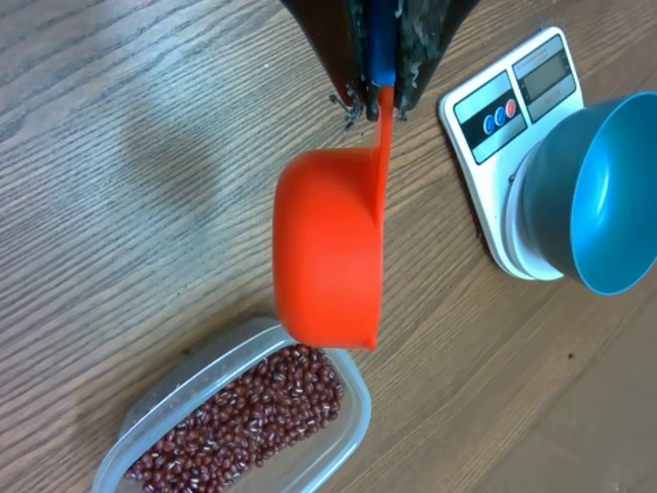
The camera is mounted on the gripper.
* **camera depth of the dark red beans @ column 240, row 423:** 29.5 centimeters
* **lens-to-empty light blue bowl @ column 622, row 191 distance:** 40.9 centimeters
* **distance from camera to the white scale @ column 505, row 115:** 36.9 centimeters
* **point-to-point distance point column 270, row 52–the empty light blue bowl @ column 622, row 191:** 35.2 centimeters
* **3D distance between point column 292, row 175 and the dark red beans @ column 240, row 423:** 23.9 centimeters
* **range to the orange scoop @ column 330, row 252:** 9.5 centimeters
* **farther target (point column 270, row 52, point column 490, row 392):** point column 490, row 392
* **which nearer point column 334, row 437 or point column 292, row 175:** point column 292, row 175
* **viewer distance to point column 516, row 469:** 51.1 centimeters
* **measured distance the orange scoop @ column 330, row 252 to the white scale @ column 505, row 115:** 33.3 centimeters
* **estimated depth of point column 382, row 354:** 39.6 centimeters
